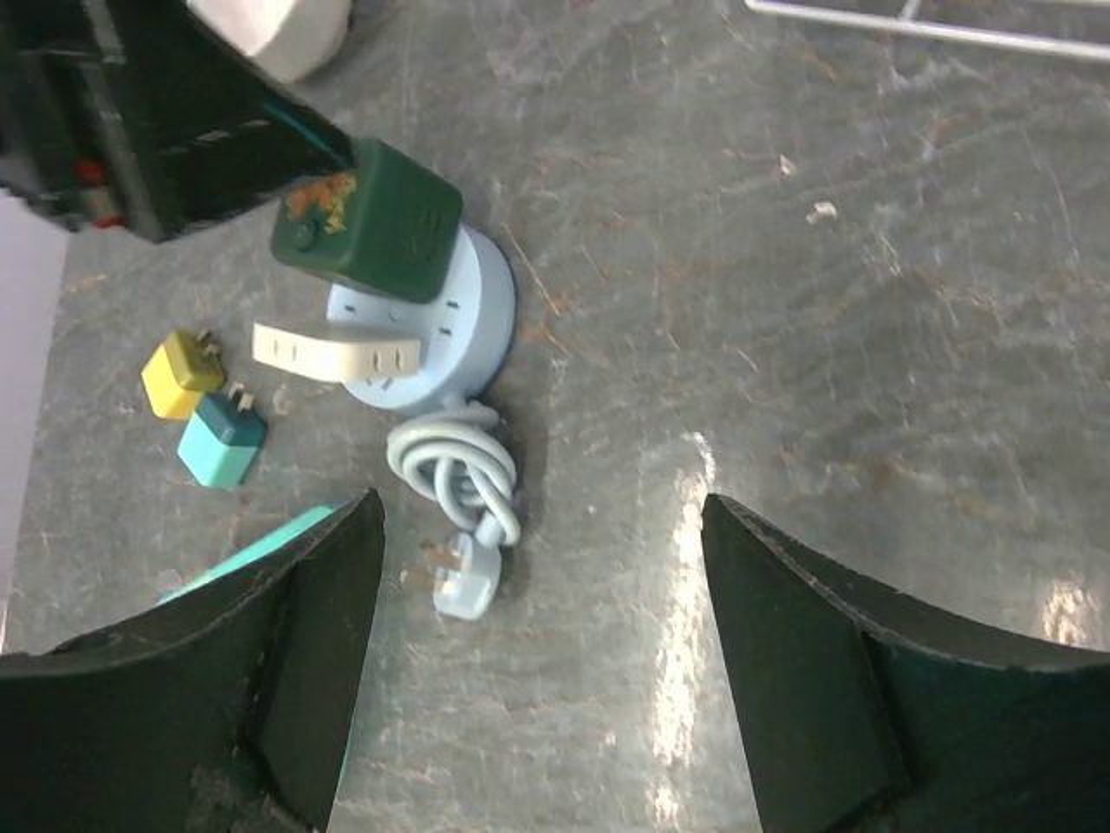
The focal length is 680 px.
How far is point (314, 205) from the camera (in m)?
0.278
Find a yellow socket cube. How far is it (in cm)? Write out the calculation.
Location: (182, 372)
Edge pixels: (151, 404), (211, 344)
Span in pixels = √((211 − 151)² + (404 − 344)²) = 85 px
Real span ≈ 5.4 cm
Distance = focal length × real span / span in pixels = 680 × 5.4 / 85 = 43.2 cm
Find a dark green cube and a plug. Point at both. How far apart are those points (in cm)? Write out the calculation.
Dark green cube: pixel (372, 226), depth ≈ 27.2 cm
Plug: pixel (333, 351), depth ≈ 27.0 cm
Gap across the image ≈ 5.2 cm
Depth gap = 27.2 − 27.0 = 0.2 cm
Distance = √(gap across the image² + depth gap²) = √(5.2² + 0.2²) = 5.2 cm
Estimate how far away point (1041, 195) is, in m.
0.229
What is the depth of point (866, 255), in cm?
25.5
